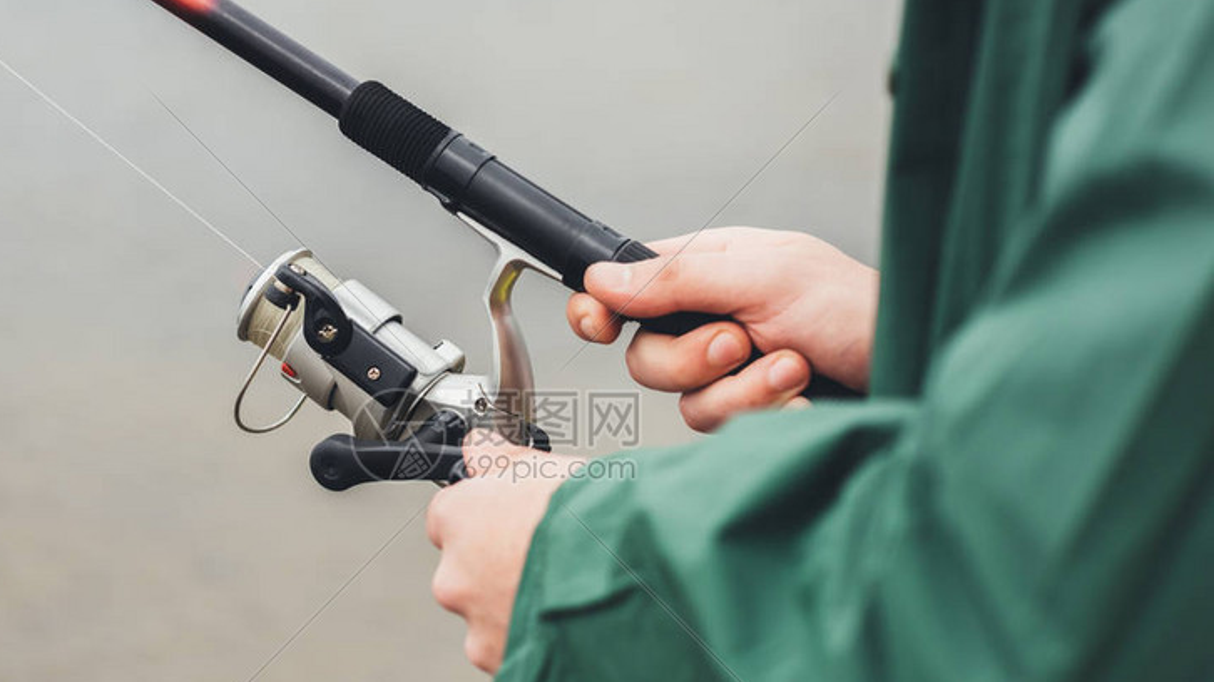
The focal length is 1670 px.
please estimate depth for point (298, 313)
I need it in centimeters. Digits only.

60.7

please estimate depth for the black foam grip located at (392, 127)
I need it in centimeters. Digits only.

59.1

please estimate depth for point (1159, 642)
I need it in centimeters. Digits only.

31.0

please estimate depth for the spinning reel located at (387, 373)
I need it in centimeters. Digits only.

59.2

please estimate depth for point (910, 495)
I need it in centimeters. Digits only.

32.4

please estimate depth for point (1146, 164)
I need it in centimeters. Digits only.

30.3

